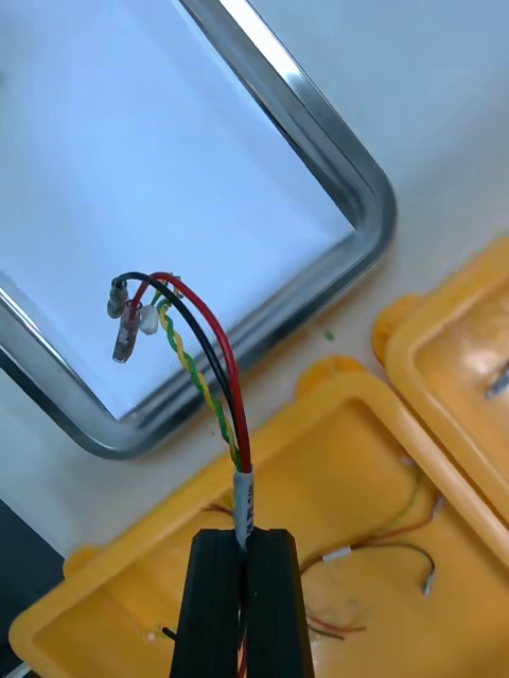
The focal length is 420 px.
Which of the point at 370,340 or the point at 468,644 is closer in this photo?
the point at 370,340

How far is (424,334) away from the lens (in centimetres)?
21.7

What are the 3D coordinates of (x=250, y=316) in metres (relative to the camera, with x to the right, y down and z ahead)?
(0.004, -0.015, 0.283)

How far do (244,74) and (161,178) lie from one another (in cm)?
7.9

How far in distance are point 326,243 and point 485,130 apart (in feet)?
0.39

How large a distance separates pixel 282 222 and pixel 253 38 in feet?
0.33

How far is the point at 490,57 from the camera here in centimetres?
24.6

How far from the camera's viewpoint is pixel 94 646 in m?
0.31

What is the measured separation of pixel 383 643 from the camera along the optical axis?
34.0 centimetres

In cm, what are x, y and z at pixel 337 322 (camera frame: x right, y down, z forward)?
(6.3, -1.1, 28.6)

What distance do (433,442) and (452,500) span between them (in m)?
0.04

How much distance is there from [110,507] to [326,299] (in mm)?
233

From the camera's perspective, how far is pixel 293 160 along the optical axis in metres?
0.26

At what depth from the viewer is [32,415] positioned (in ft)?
1.03

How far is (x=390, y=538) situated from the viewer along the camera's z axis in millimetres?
318

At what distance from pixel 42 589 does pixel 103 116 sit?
0.37 meters

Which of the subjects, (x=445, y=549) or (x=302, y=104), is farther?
(x=445, y=549)

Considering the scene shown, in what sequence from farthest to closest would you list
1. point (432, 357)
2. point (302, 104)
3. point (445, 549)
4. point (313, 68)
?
point (445, 549) → point (432, 357) → point (313, 68) → point (302, 104)

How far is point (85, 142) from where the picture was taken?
26.5 centimetres

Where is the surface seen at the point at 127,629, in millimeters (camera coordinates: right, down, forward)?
(-97, 241, 342)

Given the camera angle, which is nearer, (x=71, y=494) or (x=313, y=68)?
(x=313, y=68)

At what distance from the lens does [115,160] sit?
26.7 cm

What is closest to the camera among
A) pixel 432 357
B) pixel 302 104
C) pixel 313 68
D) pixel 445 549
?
pixel 302 104
